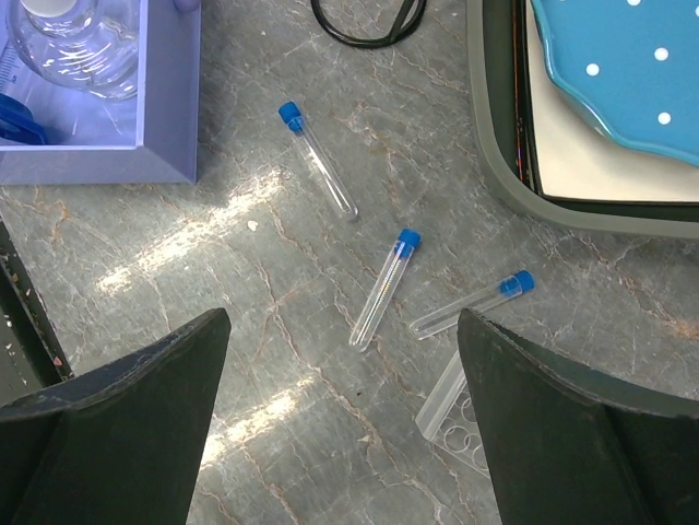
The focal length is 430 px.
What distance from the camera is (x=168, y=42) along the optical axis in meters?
0.247

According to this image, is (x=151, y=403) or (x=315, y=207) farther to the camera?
(x=315, y=207)

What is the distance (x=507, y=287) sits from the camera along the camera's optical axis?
272 mm

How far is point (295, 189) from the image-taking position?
288 mm

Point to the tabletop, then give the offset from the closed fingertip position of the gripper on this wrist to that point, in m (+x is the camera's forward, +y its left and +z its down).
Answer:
[132, 242], offset (0.138, 0.143, -0.035)

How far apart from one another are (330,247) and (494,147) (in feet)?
0.389

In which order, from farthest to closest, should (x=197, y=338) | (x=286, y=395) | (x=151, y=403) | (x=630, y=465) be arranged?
(x=286, y=395)
(x=197, y=338)
(x=151, y=403)
(x=630, y=465)

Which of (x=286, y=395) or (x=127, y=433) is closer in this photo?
(x=127, y=433)

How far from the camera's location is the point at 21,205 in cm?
29.0

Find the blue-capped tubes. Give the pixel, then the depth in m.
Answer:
[324, 166], 0.288 m

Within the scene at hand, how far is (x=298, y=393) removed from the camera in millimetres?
277

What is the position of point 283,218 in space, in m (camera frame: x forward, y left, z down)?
(0.287, 0.043, -0.030)

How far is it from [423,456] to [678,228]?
0.195 m

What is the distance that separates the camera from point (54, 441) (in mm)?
61

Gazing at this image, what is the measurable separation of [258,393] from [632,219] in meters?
0.239

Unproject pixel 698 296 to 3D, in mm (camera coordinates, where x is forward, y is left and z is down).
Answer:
(278, -231, 22)

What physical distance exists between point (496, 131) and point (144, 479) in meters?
0.267

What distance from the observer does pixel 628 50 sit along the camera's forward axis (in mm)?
243

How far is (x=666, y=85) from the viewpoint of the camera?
240 millimetres
